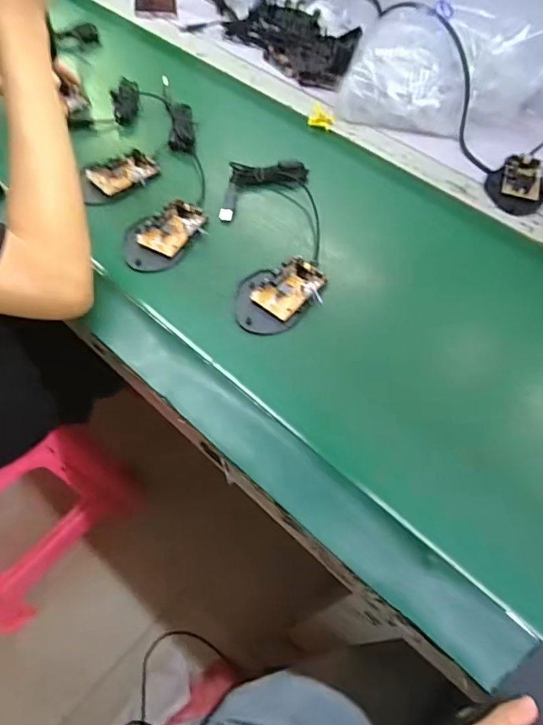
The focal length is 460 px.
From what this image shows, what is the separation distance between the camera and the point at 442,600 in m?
0.332

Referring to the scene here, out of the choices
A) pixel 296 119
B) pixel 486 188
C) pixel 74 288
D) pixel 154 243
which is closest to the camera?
pixel 74 288

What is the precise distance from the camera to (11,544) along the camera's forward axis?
1.007 meters

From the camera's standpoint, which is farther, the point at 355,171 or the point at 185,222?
the point at 355,171

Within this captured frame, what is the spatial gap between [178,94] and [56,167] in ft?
1.126

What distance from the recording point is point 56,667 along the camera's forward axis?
0.903 m

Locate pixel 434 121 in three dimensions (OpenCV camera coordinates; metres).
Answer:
(0.233, -0.344, 0.656)

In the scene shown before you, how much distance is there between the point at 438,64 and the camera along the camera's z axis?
2.063 feet

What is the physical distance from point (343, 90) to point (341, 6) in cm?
30.0

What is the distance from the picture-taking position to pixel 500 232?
574 millimetres

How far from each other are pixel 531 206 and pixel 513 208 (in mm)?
25

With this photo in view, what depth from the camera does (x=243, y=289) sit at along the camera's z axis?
1.561ft

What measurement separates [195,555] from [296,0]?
42.13 inches

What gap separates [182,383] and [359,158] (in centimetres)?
42.8

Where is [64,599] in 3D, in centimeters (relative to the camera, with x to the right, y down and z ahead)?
(-42.0, 48.0, 93.7)

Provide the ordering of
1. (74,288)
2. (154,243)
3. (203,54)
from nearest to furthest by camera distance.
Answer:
(74,288), (154,243), (203,54)

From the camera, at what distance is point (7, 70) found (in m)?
0.391

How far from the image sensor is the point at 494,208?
1.941 ft

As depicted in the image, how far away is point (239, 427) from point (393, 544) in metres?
0.153

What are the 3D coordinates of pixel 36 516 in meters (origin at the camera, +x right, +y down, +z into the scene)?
(-0.530, 0.348, 1.043)

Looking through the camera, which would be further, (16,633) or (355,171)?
(16,633)

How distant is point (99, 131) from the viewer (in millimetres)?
624

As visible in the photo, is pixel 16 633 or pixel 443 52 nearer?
pixel 443 52
